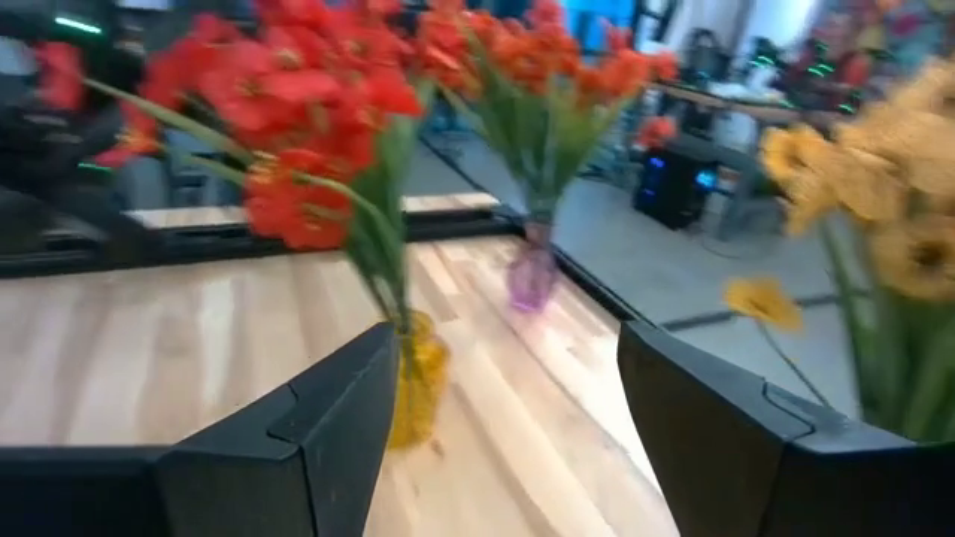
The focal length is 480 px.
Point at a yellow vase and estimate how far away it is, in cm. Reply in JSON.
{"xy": [423, 385], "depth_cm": 36.9}
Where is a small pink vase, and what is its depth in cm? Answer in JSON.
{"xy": [531, 269], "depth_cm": 56.0}
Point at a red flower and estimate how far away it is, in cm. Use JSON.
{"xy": [57, 54], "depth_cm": 34.1}
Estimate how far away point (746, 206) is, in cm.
333.6
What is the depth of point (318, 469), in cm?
6.3
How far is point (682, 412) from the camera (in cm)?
8.0
